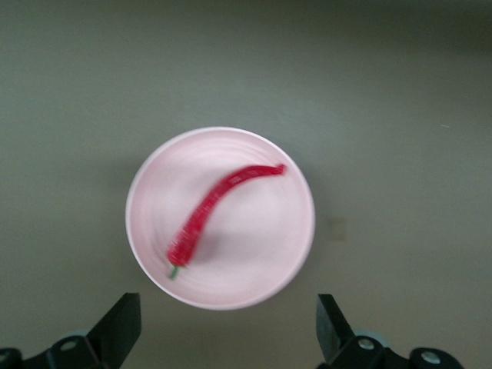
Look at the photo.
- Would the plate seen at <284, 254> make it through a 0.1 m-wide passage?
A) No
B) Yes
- A
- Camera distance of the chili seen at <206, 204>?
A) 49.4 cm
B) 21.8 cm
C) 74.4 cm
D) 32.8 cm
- D
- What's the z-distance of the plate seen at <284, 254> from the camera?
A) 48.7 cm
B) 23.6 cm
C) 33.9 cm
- C
